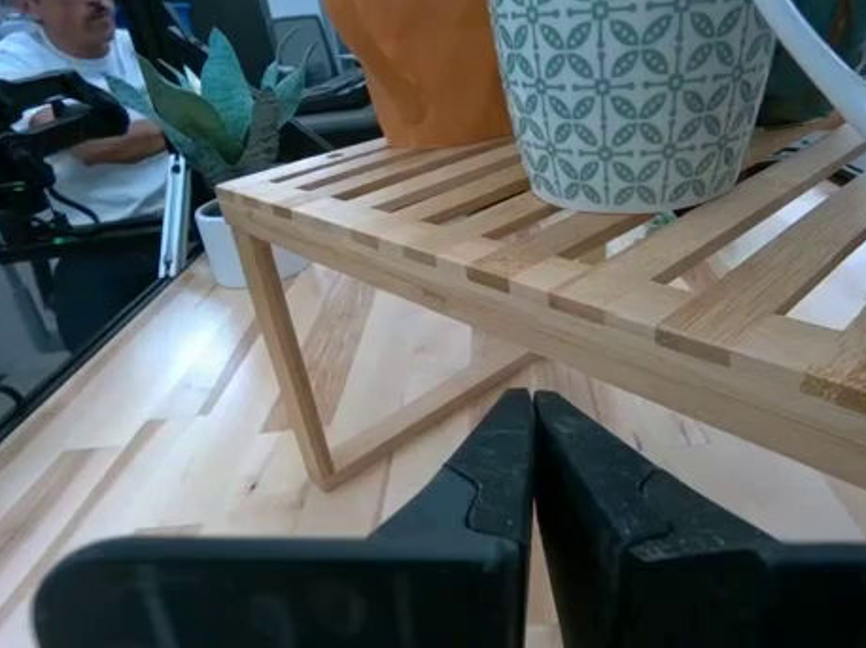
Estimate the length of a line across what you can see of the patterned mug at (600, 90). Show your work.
Actual span ~ 7.1 cm
Endpoints: (507, 90), (762, 90)
Span in pixels = 762 - 507 = 255 px
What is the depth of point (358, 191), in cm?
24.0
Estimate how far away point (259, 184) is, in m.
0.264
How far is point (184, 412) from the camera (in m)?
0.436
